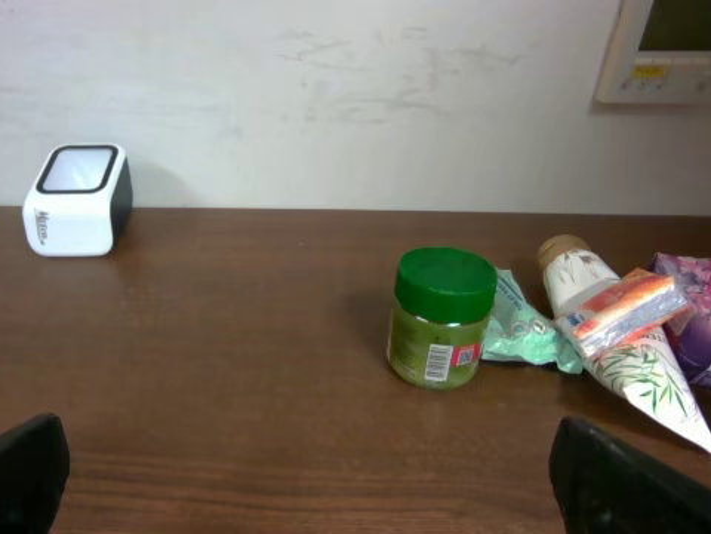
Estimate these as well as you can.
Input: What's the distance from the claw tips to the green-lidded jar? Round it.
Output: It measures 9 in.
Input: What's the distance from the claw tips to the packet @ <526, 340>? Round it.
Output: It measures 12 in.
